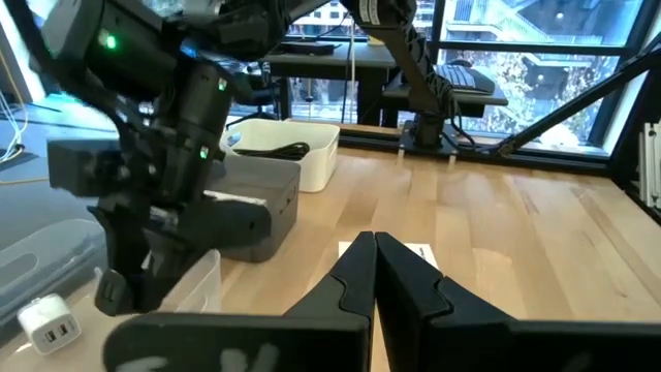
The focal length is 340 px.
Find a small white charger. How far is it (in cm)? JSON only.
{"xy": [52, 327], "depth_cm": 28.8}
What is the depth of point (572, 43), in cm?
302.3
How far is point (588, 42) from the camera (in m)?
3.00
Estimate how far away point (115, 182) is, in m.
0.21
